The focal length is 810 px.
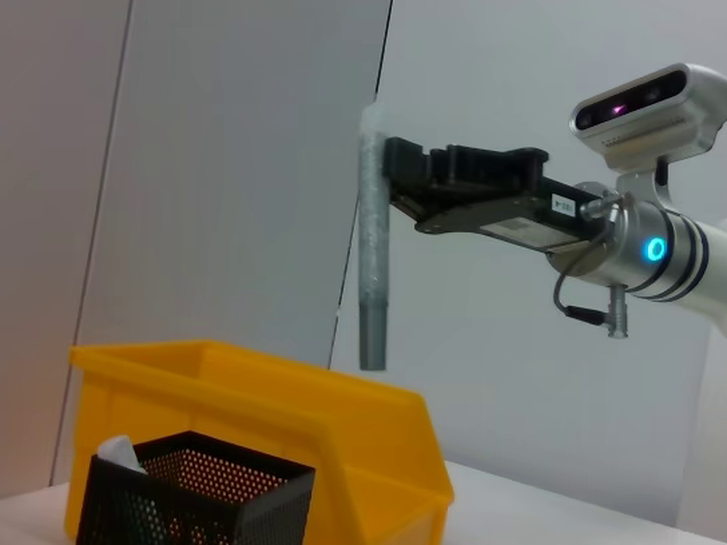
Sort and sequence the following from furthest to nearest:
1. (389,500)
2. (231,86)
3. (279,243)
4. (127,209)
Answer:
(279,243) → (231,86) → (127,209) → (389,500)

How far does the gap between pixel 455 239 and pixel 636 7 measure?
307 millimetres

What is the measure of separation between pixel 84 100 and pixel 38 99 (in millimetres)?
40

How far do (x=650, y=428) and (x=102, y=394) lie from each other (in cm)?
55.7

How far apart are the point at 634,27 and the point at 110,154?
0.55 metres

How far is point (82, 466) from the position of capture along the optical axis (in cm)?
50.6

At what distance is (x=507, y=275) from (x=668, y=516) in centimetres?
28.7

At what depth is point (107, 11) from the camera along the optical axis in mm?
578

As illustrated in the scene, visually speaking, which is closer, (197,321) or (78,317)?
(78,317)

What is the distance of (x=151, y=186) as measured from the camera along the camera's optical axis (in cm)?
64.6

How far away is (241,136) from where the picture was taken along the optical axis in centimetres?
73.8

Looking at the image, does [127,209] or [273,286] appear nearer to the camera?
[127,209]

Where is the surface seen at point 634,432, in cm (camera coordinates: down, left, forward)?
(16.2, -27.4, 82.8)

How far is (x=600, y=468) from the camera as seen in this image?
0.84 m

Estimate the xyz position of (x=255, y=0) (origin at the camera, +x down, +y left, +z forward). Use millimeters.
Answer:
(-243, 96, 727)

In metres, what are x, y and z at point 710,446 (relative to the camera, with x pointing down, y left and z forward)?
(0.523, -1.038, 2.457)

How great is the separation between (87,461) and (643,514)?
56.2cm

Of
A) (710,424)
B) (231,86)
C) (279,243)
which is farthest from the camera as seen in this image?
(710,424)

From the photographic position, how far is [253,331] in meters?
0.81

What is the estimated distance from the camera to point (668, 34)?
2.720ft

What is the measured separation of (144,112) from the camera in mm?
627

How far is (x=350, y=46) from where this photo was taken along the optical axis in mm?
888
